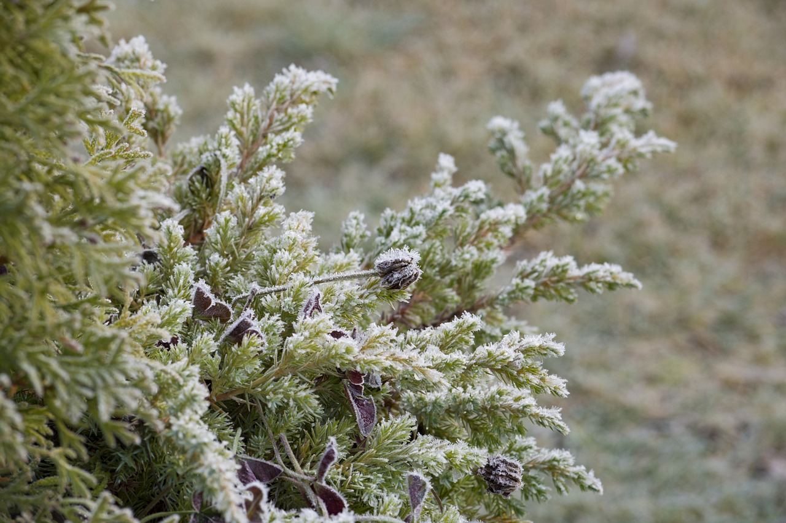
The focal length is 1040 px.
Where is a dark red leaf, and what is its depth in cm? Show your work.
Location: (361, 408)
Opposite edges: (349, 381), (370, 432)
Span in pixels = sqrt((370 - 349)**2 + (432 - 381)**2) = 55 px
Real span ~ 1.9 cm
Depth = focal length * real span / span in pixels = 1040 * 1.9 / 55 = 35.9 cm
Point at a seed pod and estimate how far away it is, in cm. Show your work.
Location: (398, 267)
Opposite edges: (376, 270), (420, 267)
Span in pixels = sqrt((420 - 376)**2 + (270 - 267)**2) = 44 px
Real span ~ 1.6 cm
Depth = focal length * real span / span in pixels = 1040 * 1.6 / 44 = 37.8 cm
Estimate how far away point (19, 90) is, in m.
0.31
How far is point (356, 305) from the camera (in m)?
0.38
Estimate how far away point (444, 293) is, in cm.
45.0
